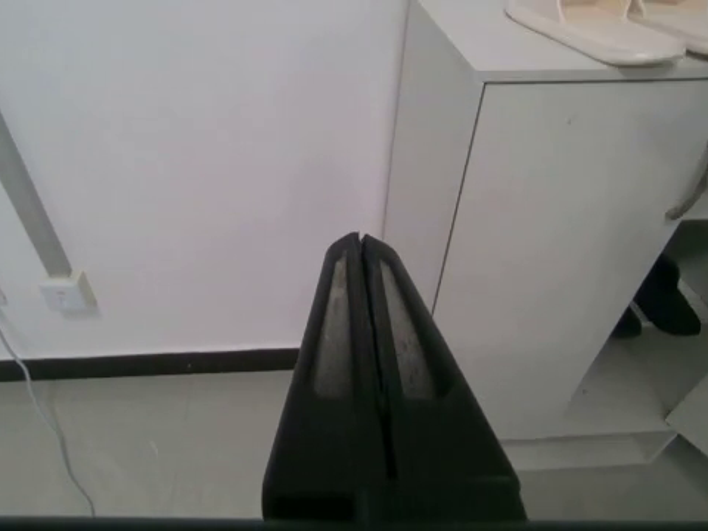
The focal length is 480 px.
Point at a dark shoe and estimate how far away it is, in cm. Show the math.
Pixel: (663, 303)
Opposite edges: (642, 311), (681, 295)
Size in pixels = sqrt((681 - 642)**2 + (311 - 295)**2) = 42 px
Actual size ~ 7.0 cm
Distance = focal length * actual size / size in pixels = 480 * 7.0 / 42 = 80.0 cm
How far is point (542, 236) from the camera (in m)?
0.567
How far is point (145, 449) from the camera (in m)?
1.015
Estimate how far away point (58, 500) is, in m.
0.938
